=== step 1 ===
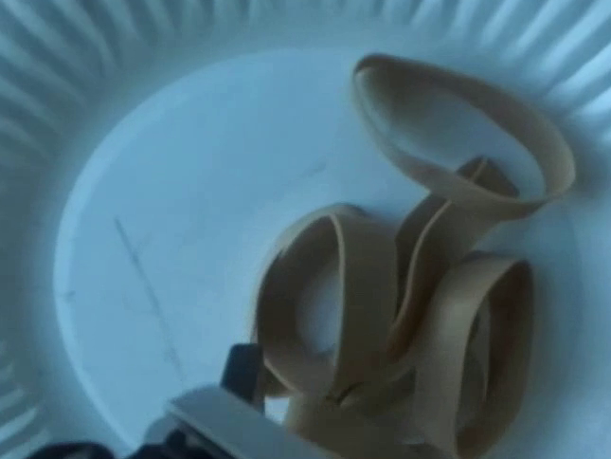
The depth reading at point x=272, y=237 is 0.18 metres.
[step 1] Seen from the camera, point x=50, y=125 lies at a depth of 0.17 metres.
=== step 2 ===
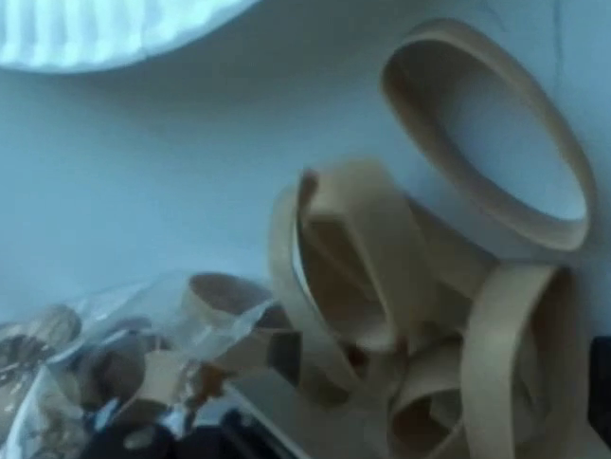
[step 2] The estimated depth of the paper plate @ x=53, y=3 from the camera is 0.15 metres.
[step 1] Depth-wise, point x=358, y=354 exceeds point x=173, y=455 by 0.06 metres.
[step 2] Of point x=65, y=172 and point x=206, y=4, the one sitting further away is point x=65, y=172.
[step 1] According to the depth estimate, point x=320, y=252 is 0.18 metres from the camera.
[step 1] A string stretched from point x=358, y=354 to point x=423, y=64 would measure 0.07 metres.
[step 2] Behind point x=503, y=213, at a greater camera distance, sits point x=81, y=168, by 0.05 metres.
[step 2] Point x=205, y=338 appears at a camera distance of 0.16 metres.
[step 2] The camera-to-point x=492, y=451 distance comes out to 0.14 metres.
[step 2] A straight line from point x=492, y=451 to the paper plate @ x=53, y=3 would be 0.13 metres long.
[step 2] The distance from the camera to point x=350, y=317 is 0.15 metres.
